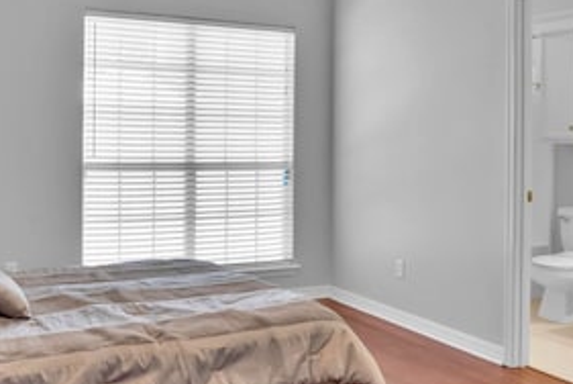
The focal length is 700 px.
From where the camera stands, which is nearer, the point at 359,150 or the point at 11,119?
the point at 11,119

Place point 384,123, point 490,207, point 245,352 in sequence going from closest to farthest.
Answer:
point 245,352 → point 490,207 → point 384,123

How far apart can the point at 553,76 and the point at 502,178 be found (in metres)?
1.87

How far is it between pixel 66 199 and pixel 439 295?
2.52 metres

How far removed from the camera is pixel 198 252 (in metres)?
5.23

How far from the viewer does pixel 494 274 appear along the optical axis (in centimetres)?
427

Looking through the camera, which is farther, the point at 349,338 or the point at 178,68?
the point at 178,68

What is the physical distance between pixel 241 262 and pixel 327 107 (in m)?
1.41

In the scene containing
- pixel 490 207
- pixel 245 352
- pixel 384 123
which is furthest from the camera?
pixel 384 123

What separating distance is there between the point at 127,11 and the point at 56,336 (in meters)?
2.73

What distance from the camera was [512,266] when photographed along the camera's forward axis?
4.16 meters

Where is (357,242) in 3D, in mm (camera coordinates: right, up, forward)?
(523, -366, 5435)

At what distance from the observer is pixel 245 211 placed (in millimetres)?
5396

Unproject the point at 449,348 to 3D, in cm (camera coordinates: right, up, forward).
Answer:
(98, -94, 452)

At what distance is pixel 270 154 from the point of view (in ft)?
17.9

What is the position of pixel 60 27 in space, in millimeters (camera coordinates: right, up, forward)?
(-1524, 1102, 4539)

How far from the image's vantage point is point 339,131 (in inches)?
220

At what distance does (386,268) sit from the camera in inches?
203

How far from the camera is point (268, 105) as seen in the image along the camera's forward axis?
5.43 m

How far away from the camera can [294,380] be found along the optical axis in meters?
3.02

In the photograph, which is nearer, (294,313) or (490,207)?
(294,313)

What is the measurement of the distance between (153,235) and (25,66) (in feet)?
4.85

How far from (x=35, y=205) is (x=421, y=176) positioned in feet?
8.41
